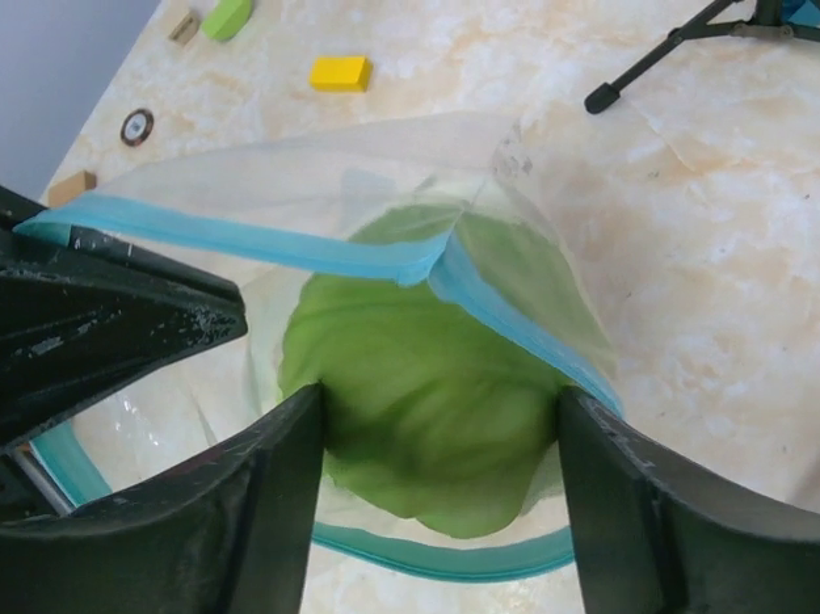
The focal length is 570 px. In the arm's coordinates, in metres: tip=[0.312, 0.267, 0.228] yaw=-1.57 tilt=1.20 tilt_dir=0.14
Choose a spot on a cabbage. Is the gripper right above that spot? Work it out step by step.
Cabbage: pixel (428, 395)
Going straight down, the gripper lands at: (444, 396)
Gap right in the image ≈ 0.003 m
Gap up in the image ≈ -0.002 m
Image right, in the arm's axes = (cos(yaw), sin(yaw)) = (cos(-1.57), sin(-1.57)) = (0.001, -1.000)
Image up, in the arm's axes = (-sin(yaw), cos(yaw)) = (1.000, 0.001)
Move = gap right * image right + gap up * image up = 0.003 * (0.001, -1.000) + (-0.002) * (1.000, 0.001) = (-0.002, -0.003) m
Target = tip + move = (0.312, 0.267) + (-0.002, -0.003) = (0.310, 0.264) m
Distance to move = sqrt((-0.002)^2 + (-0.003)^2) = 0.004 m
Lined up (within 0.02 m)? 0.004 < 0.02, so yes
